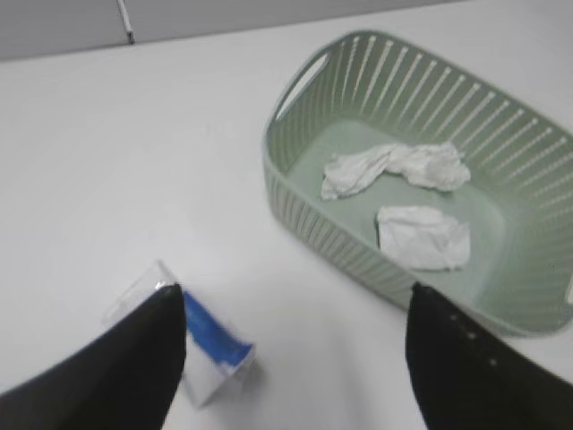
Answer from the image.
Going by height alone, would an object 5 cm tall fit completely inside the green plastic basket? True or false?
true
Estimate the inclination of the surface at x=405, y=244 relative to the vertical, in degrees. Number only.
77
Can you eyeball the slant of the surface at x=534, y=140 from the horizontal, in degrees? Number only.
84
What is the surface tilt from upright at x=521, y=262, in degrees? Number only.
7
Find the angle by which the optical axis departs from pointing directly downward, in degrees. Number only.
24
